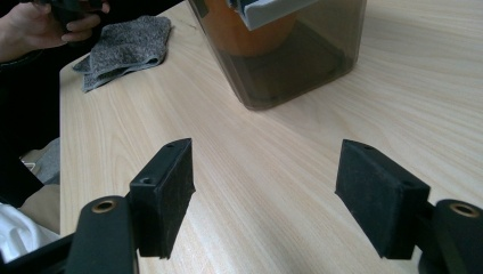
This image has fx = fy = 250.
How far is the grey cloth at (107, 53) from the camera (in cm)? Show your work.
Actual span ≈ 17.3 cm
Opposite edges: (72, 67), (168, 31)
Span in the image = √((168 − 72)² + (67 − 31)²) = 103 px
Depth = focal length × actual span ÷ span in the image = 250 × 17.3 ÷ 103 = 42.0 cm
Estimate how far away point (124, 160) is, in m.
0.260
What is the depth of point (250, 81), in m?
0.216
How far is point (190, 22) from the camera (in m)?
0.478
